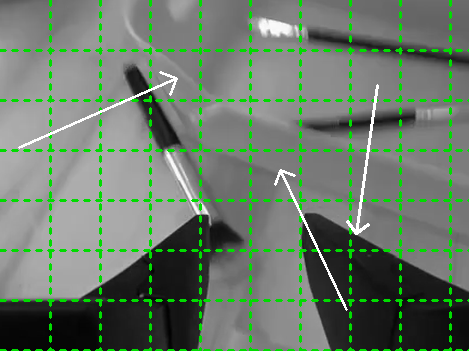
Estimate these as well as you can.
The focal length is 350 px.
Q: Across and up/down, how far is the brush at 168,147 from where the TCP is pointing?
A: Left: 4.4 cm, up: 0.2 cm.
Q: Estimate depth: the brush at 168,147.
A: Around 19.2 cm.
